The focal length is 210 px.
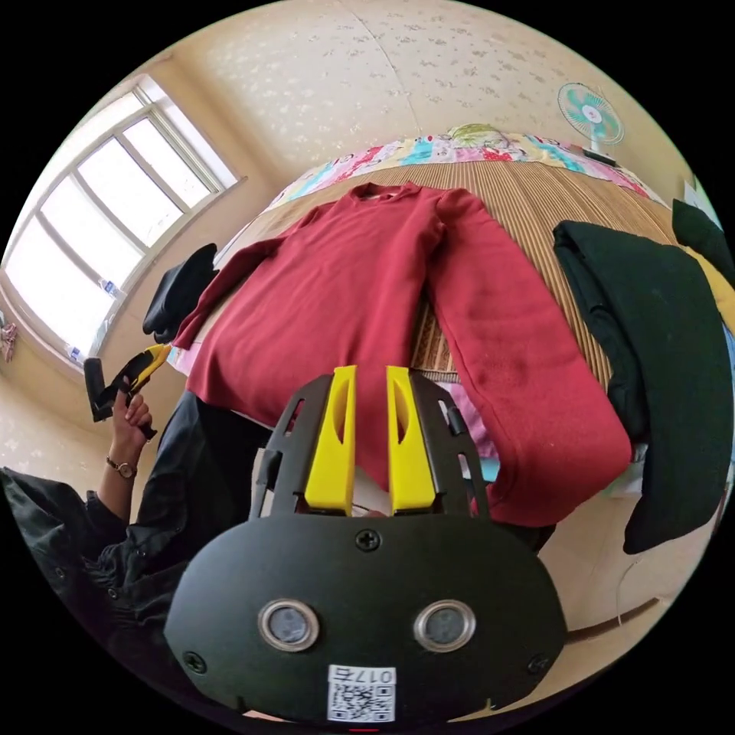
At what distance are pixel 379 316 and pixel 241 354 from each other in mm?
250

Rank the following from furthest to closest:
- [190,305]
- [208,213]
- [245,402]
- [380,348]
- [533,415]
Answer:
[208,213] > [190,305] > [245,402] > [380,348] > [533,415]

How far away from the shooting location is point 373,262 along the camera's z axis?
321 millimetres

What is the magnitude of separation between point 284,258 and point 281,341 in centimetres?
27.6

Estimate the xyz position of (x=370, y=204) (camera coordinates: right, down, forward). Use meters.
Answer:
(0.010, -0.435, 0.451)

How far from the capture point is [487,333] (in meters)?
0.198

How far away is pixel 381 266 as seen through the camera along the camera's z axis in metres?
0.309

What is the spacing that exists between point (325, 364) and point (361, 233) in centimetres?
30.0

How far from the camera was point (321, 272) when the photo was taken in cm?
35.6

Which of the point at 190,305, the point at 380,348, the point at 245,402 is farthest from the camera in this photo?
the point at 190,305

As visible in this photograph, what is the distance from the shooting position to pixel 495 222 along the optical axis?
276 mm

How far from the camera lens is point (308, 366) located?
0.884 ft

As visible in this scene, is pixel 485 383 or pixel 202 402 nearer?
pixel 485 383

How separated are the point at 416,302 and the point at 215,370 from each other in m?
0.385

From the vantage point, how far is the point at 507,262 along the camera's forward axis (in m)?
0.229

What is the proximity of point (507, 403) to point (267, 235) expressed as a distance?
3.225ft

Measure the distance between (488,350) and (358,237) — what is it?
33.9 cm

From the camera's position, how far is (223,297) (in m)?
0.544

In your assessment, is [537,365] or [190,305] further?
[190,305]

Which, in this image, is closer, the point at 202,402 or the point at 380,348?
the point at 380,348

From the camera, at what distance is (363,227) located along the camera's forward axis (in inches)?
15.57

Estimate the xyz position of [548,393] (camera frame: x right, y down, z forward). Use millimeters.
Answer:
(162, 17, 149)

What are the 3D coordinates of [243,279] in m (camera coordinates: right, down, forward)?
(-0.360, -0.277, 0.532)
